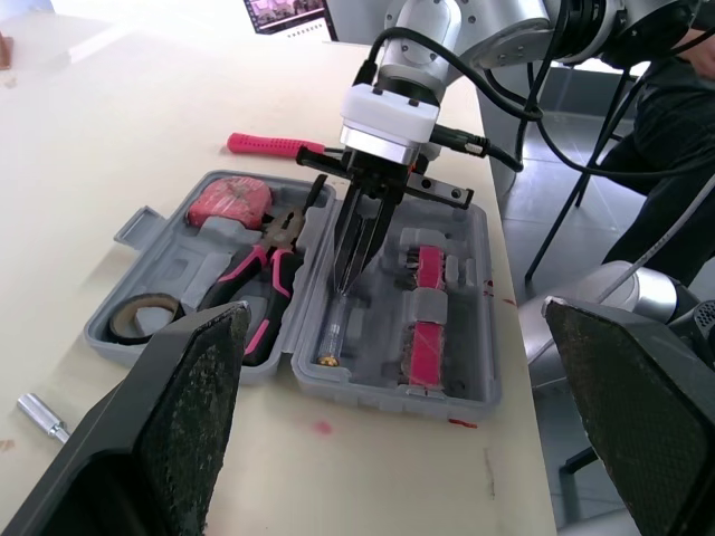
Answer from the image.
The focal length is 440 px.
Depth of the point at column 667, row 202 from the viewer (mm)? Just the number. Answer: 825
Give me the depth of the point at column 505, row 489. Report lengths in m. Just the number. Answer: 0.221
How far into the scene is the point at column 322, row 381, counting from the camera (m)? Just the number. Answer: 0.239
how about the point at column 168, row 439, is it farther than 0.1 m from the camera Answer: nope
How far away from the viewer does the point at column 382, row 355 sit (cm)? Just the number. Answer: 26.3
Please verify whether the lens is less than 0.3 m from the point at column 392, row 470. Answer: yep
